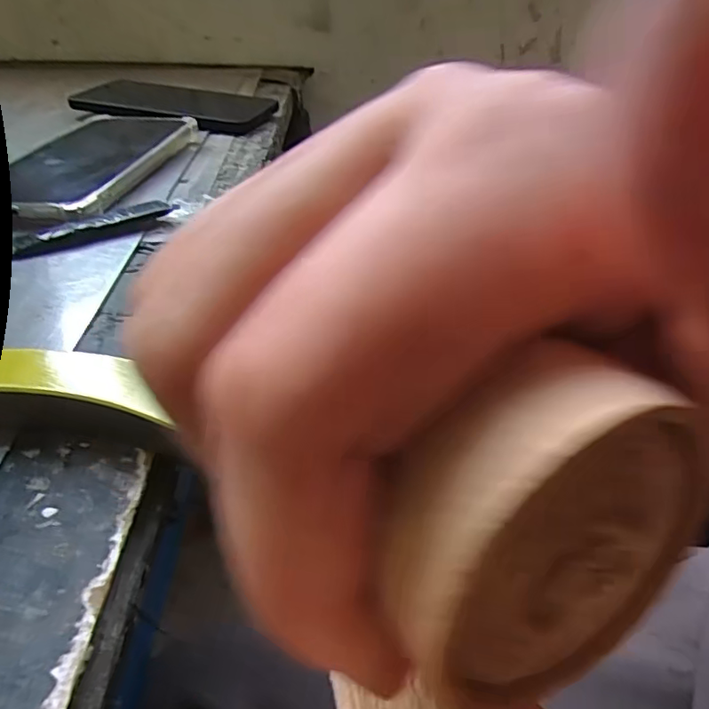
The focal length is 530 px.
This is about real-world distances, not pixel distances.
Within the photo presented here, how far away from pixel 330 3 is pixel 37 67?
38.5cm

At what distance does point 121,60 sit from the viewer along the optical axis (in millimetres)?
712

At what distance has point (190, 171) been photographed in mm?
347

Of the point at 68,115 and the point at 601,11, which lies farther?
the point at 601,11

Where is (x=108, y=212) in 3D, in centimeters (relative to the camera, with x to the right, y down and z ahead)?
(-12.8, -7.4, 27.8)

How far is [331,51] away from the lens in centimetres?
72.7

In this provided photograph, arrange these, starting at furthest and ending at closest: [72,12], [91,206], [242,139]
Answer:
[72,12] > [242,139] > [91,206]

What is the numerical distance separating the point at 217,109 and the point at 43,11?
1.232 feet

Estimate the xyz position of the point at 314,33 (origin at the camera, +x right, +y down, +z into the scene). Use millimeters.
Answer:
(-54, -427, 709)

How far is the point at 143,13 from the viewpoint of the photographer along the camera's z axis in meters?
0.681

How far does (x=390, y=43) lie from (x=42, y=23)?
1.456 feet

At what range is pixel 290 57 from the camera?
28.57 inches

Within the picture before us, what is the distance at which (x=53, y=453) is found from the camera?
151 millimetres

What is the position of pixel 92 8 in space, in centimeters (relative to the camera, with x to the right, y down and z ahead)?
(-32.9, -43.5, 67.0)

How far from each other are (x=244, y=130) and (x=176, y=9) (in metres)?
0.386

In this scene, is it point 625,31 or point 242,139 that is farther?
point 625,31

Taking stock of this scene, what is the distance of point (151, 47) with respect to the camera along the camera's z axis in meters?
0.713

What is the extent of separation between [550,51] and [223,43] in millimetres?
434

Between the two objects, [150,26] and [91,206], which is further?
[150,26]

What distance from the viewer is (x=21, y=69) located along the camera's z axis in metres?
0.677

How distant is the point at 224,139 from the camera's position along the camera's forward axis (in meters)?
0.419

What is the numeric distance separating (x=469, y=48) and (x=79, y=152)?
1.825 feet

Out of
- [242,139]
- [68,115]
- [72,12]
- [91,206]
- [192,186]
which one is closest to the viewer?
[91,206]
